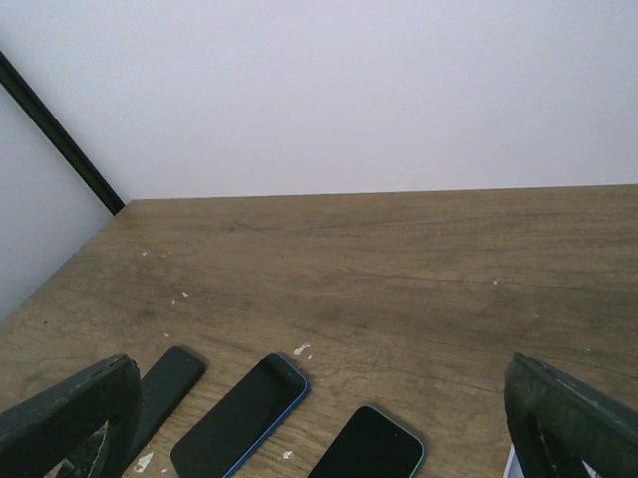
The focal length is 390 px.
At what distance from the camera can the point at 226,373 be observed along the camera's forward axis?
1.468 feet

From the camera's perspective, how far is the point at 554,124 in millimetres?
442

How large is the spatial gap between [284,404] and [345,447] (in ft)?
0.250

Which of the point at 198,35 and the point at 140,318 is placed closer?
the point at 198,35

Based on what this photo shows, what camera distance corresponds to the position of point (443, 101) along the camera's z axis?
47.3cm

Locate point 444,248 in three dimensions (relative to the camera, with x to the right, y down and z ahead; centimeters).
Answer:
(15.7, 1.2, 47.9)

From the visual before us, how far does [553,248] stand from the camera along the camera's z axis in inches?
16.72

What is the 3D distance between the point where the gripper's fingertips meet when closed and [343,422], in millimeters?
300

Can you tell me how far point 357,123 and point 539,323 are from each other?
336mm

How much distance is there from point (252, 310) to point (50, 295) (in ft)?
1.504

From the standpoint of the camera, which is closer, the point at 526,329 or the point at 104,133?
the point at 526,329

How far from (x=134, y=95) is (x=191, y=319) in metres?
0.410

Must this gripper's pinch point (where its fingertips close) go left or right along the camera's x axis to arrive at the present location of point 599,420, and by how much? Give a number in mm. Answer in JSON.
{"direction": "right", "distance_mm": 45}

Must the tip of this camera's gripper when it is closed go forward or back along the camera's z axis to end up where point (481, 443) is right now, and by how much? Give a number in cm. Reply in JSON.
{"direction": "forward", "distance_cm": 21.5}

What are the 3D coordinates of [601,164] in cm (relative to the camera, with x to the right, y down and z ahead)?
(33.5, -8.7, 45.4)

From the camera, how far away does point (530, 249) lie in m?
0.434

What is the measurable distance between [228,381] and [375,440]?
0.184m

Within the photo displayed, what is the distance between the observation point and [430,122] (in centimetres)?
50.0

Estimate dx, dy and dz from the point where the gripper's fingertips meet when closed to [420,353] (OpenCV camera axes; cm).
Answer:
(10.1, 8.0, 29.2)

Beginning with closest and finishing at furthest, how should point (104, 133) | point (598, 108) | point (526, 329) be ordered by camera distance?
point (526, 329) → point (598, 108) → point (104, 133)

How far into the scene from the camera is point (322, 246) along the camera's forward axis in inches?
22.07

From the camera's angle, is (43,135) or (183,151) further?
(43,135)

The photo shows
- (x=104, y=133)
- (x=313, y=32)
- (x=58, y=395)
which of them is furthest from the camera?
(x=104, y=133)

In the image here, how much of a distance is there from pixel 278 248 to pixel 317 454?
1.013ft

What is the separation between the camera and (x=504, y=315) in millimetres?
386

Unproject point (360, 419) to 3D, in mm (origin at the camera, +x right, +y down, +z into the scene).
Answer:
(39, 163, 349)

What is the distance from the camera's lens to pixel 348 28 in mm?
453
